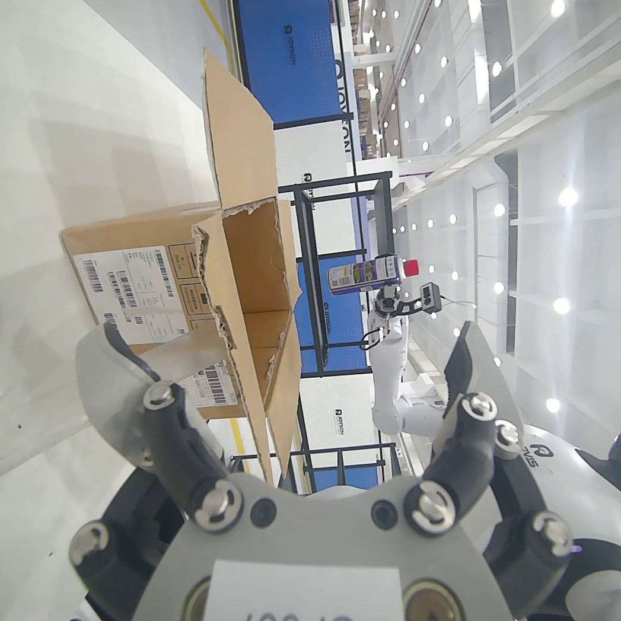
1. Report the longest visible dimension of the spray can located at (x=380, y=271). (in inches)
7.6
2. Tell me the width of the spray can located at (x=380, y=271) in the real world. (in inches)
2.4
